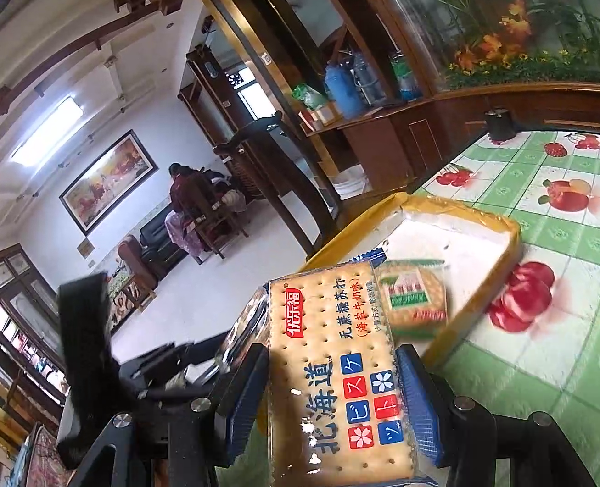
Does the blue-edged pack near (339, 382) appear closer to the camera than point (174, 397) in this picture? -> Yes
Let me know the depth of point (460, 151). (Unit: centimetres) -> 45.7 cm or so.
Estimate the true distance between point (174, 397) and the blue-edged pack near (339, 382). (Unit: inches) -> 3.9 in
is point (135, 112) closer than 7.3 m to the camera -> Yes
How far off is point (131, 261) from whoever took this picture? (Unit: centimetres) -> 382.6 cm from the camera.
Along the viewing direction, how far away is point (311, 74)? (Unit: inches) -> Point (311, 74) sits about 74.7 in away.
